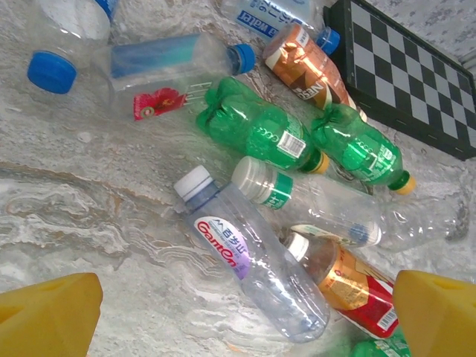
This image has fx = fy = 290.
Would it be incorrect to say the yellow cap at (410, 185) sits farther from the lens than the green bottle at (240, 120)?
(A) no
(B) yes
A
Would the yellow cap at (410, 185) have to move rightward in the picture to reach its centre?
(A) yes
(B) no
B
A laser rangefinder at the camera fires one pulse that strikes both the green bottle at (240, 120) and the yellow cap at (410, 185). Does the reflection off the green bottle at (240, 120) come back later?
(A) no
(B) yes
A
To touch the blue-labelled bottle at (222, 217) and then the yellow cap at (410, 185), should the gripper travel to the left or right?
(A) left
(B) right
B
